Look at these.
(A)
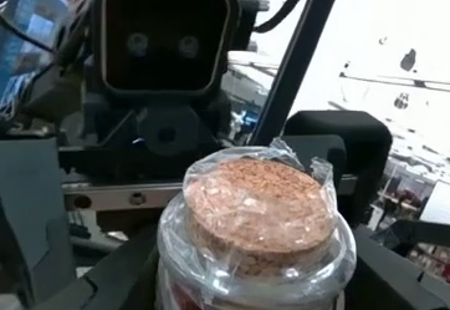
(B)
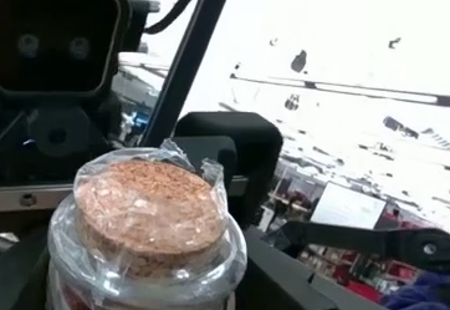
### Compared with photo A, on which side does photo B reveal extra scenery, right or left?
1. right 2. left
1

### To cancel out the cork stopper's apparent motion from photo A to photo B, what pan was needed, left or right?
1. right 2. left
2

